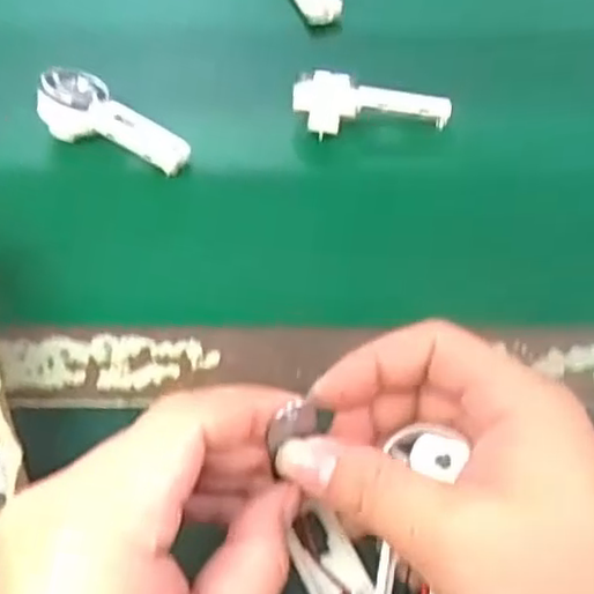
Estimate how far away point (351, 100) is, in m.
0.460
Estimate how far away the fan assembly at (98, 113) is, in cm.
46.3
